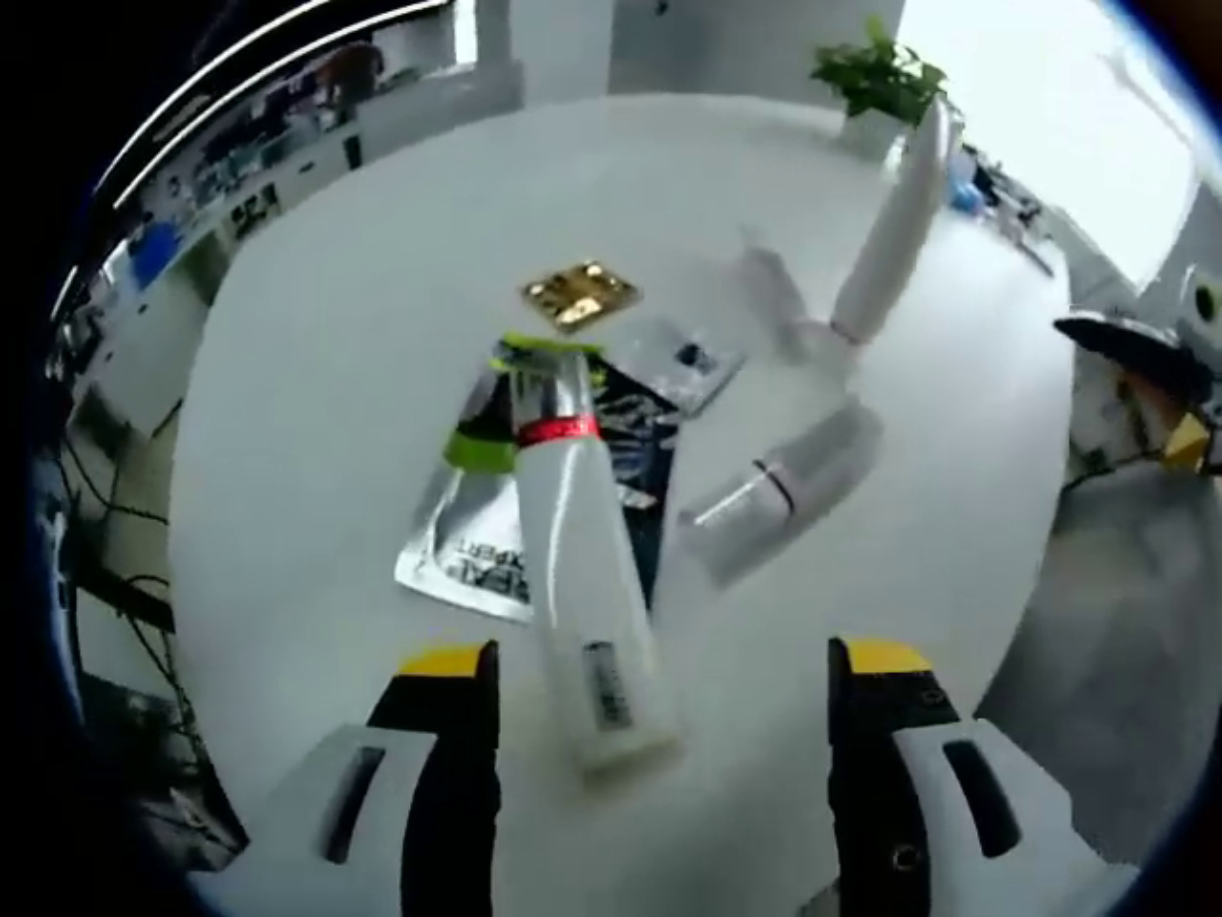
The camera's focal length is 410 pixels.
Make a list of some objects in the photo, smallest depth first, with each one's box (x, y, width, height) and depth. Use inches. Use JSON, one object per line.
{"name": "white squeeze tube", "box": [512, 350, 166, 420], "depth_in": 4.4}
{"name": "white plastic bottle", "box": [831, 99, 122, 247], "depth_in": 6.3}
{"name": "clear plastic bottle", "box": [680, 397, 202, 188], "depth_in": 6.6}
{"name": "silver foil packet", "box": [395, 342, 285, 281], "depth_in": 6.7}
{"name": "silver foil packet", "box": [603, 317, 142, 101], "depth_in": 8.9}
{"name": "gold square packet", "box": [521, 260, 119, 74], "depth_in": 10.1}

